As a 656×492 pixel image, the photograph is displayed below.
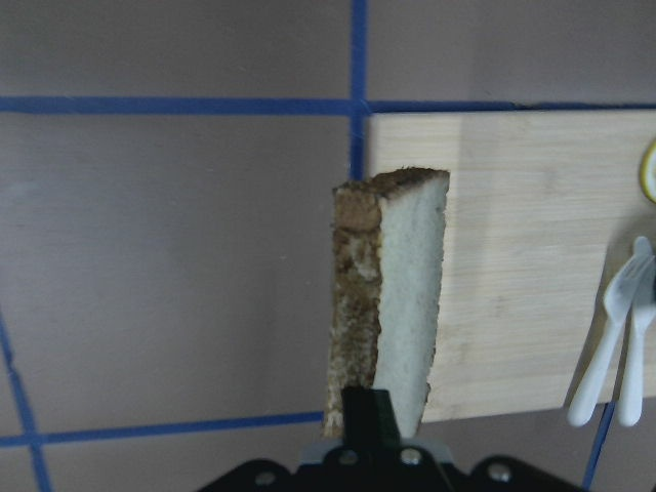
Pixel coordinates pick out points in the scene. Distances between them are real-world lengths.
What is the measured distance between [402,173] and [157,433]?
0.966ft

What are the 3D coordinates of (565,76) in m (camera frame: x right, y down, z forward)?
(0.153, -0.110, 0.312)

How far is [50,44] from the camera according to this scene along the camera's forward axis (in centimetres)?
26.1

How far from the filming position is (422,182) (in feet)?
0.58

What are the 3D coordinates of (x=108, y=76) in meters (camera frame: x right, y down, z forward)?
(-0.130, -0.095, 0.271)

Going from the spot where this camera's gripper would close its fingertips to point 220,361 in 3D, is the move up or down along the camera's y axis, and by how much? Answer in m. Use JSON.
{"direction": "down", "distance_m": 0.027}

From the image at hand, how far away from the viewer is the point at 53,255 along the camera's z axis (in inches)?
11.90

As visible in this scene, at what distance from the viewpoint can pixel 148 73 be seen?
27.4 cm

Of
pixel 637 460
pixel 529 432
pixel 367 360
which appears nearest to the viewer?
pixel 367 360

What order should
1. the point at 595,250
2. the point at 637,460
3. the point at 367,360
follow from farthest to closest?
the point at 637,460, the point at 595,250, the point at 367,360

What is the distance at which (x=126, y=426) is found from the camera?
1.167 feet

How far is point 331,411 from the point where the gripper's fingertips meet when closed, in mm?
12

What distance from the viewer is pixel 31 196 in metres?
0.29

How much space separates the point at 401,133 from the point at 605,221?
0.17 m

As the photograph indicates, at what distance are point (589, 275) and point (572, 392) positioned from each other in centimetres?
10.9

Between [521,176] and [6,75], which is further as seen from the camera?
[521,176]

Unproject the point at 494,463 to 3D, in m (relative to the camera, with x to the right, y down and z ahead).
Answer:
(0.036, 0.049, 0.106)

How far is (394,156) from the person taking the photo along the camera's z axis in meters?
0.30

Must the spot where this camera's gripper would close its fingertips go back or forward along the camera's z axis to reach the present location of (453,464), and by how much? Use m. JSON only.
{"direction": "back", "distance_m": 0.041}

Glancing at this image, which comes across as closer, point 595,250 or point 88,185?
point 88,185

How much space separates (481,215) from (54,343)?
0.30 metres

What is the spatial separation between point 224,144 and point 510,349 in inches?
10.13

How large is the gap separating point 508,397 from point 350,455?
31.0cm

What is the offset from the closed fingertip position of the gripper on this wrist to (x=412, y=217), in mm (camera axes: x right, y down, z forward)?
(18, -69, 12)

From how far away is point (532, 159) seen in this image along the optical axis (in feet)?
1.03

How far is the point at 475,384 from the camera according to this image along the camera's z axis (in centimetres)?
36.9

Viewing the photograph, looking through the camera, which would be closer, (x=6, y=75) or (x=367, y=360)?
(x=367, y=360)
